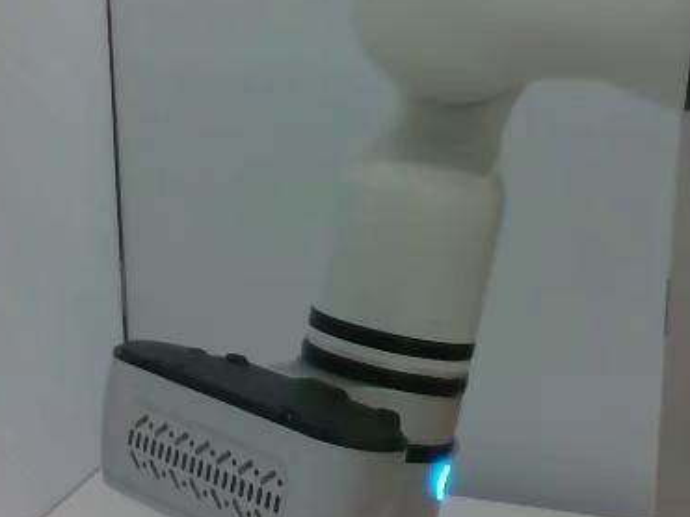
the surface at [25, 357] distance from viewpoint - 72.8cm
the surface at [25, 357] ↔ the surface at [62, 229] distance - 9.1cm
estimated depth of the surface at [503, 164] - 76.4cm
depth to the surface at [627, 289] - 77.1cm
